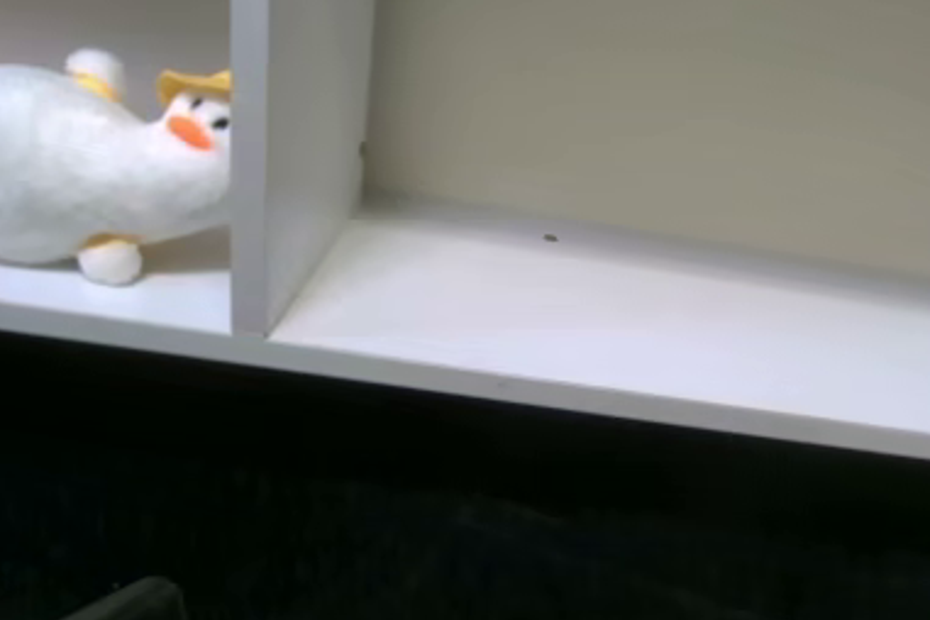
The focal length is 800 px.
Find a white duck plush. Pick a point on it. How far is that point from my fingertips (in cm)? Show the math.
Where the fingertips would meet: pixel (574, 600), depth ≈ 9.9 cm
White duck plush: pixel (74, 179), depth ≈ 30.4 cm
Ahead = object depth - fingertip depth = 30.4 - 9.9 = 20.5 cm
Right of the fingertips ≈ -19.1 cm
Down from the fingertips ≈ -9.8 cm
Total distance = √(ahead² + right² + down²) = √(20.5² + (-19.1)² + (-9.8)²) = 29.7 cm
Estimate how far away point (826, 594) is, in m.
0.36
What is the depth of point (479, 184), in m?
0.49
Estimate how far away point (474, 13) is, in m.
0.44
